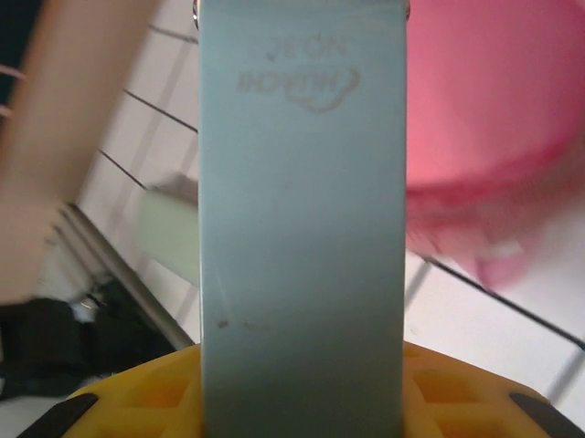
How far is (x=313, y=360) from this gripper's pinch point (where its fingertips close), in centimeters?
3.4

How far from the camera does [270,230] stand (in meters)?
0.061

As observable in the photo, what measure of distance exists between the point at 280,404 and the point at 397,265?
1.21 inches

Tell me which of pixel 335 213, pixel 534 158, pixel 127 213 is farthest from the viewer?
pixel 127 213

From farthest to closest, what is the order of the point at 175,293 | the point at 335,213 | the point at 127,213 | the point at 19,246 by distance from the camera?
the point at 19,246, the point at 127,213, the point at 175,293, the point at 335,213

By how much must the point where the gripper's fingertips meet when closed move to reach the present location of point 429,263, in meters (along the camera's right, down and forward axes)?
(0.096, -0.005, 0.165)

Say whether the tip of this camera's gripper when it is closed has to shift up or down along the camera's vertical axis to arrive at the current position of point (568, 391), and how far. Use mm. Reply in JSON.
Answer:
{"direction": "down", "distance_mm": 63}

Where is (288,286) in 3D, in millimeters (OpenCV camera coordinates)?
(-1, 11, 61)

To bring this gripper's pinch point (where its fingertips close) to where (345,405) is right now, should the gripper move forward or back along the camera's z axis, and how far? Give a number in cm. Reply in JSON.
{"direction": "back", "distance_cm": 3.3}

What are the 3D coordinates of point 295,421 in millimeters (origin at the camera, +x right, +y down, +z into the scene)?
(1, 34, 61)

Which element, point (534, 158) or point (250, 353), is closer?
point (250, 353)

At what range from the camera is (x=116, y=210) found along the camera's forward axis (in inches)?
19.85

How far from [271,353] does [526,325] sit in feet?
0.728

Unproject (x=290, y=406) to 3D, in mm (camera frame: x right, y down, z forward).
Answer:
(0, 31, 61)

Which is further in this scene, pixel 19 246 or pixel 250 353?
pixel 19 246

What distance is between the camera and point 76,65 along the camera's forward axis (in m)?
0.528

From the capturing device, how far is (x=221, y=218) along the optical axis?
0.061 metres

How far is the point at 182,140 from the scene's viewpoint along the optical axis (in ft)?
1.447

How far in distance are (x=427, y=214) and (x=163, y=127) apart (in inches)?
14.24

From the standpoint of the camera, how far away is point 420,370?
7.0 cm

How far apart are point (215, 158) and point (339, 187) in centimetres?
2.1

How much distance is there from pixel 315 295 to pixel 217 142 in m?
0.031

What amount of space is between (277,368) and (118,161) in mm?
535

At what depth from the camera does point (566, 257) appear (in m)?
0.214

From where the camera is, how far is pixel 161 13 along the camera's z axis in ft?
1.684

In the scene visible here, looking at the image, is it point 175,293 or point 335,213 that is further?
point 175,293

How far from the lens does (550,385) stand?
21.0 cm
